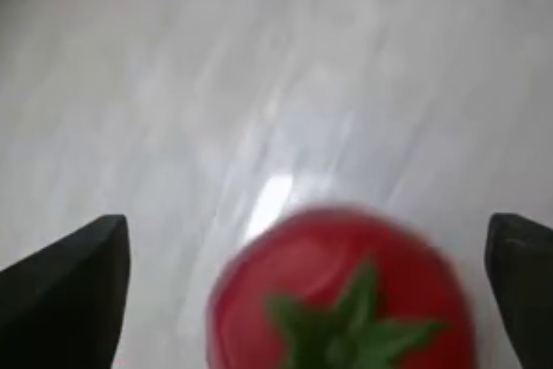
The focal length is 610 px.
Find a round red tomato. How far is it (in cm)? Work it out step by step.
Pixel: (341, 324)
Edges: (207, 339), (473, 339)
Size in pixels = 473 - 207 = 266 px
Physical size: about 6.9 cm
Depth = focal length * physical size / size in pixels = 610 * 6.9 / 266 = 15.8 cm
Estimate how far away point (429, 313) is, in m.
0.151
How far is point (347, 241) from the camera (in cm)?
15.7
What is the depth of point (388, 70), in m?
0.223
